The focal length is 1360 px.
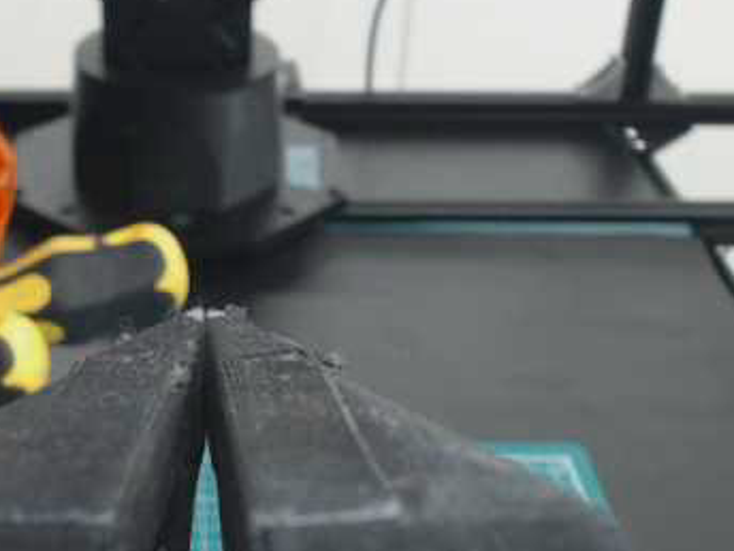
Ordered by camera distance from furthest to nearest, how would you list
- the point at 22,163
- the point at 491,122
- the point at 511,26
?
the point at 511,26, the point at 491,122, the point at 22,163

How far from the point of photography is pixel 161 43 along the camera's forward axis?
2.511 feet

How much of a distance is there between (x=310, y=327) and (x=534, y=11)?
4.627 ft

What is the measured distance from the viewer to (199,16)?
0.76 meters

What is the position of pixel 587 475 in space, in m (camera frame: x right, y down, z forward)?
(0.101, 0.091, 0.635)

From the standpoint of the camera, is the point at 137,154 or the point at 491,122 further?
the point at 491,122

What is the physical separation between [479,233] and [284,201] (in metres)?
0.12

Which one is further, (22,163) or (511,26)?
(511,26)

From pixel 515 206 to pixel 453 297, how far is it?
101mm

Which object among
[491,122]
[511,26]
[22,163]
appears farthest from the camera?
[511,26]

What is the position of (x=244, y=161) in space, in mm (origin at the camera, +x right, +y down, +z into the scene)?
(-71, -66, 783)

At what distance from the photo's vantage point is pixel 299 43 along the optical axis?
6.490 feet

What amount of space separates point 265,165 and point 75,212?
115 mm

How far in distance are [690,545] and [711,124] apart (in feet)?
1.57

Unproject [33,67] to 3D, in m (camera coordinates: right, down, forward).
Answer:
(-0.489, -0.306, 1.960)

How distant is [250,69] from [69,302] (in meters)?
0.41

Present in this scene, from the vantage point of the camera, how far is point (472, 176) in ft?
2.97

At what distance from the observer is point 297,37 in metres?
1.97

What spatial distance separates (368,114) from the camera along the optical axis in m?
0.96

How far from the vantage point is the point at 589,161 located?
3.081 feet

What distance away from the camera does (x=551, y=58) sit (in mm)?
2087

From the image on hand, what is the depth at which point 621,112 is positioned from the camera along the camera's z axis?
3.226ft
